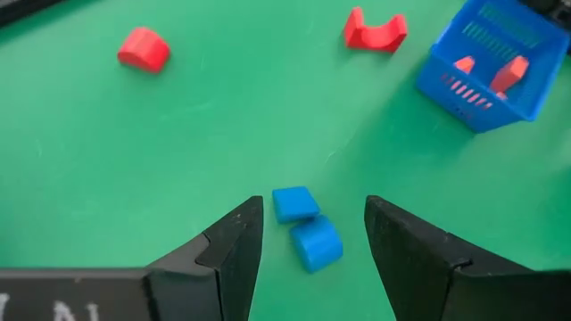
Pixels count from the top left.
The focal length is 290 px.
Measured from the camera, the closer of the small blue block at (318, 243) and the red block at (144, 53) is the small blue block.
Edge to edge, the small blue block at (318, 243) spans 3.3 cm.
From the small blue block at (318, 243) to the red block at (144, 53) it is 22.0 cm.
